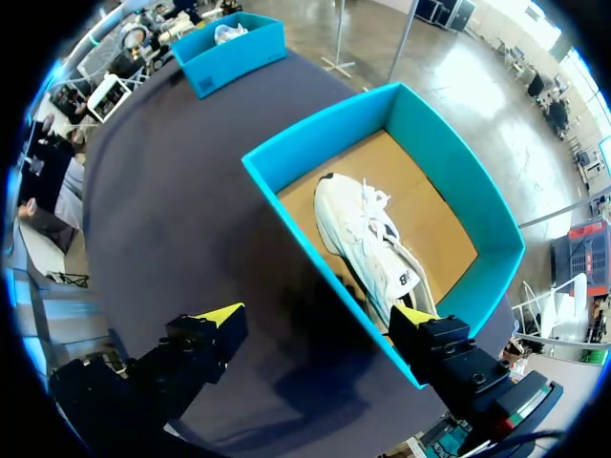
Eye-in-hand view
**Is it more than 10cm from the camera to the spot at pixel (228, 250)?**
yes

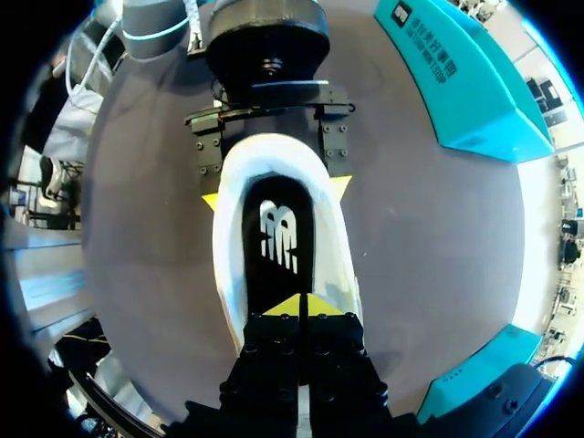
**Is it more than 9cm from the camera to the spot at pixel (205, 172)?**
yes

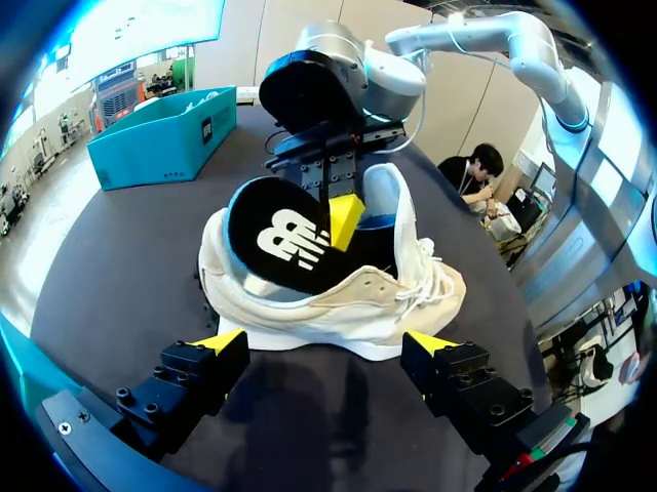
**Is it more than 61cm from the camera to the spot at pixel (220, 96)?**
no

